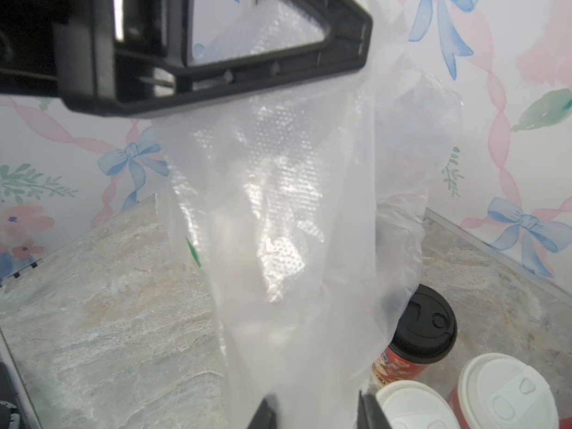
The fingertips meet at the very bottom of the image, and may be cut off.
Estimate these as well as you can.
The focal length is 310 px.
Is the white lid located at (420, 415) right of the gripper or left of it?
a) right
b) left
a)

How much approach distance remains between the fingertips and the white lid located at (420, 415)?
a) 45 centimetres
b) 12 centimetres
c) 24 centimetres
b)

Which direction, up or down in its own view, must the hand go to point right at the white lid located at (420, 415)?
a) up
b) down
b)

